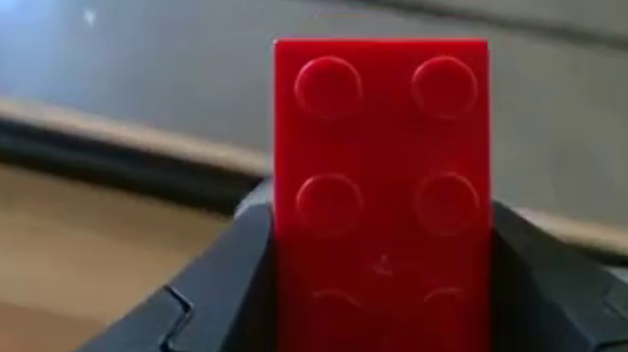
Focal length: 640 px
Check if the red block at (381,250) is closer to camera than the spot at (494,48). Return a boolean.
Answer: True
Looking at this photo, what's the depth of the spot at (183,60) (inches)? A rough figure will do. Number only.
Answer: 66
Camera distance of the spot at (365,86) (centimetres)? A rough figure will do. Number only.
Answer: 9
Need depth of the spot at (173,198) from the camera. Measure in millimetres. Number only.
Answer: 332
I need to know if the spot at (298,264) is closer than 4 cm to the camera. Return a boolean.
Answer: False
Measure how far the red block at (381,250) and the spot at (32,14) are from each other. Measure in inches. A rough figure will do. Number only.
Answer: 76
